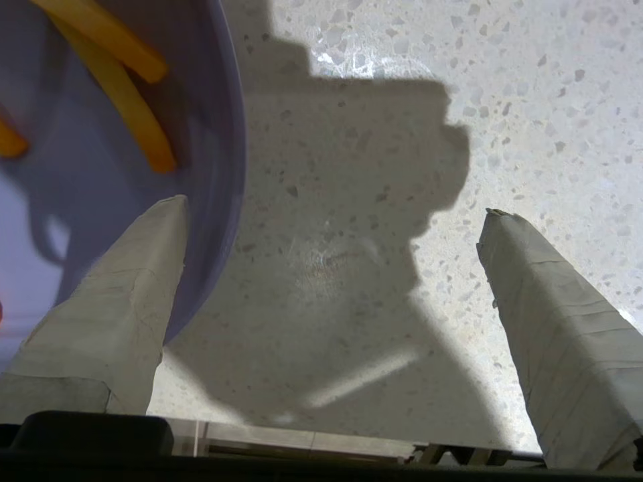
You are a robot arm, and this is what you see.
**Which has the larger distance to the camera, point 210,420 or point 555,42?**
Out of point 210,420 and point 555,42, the one further from the camera is point 210,420.

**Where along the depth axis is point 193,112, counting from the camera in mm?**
In camera coordinates, point 193,112 has a depth of 129 millimeters.

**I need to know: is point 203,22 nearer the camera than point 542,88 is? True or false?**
true

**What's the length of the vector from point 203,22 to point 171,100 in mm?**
The distance from point 203,22 to point 171,100 is 25 millimeters.

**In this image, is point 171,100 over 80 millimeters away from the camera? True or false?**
true

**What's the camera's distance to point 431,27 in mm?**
The distance from the camera to point 431,27 is 129 millimeters.

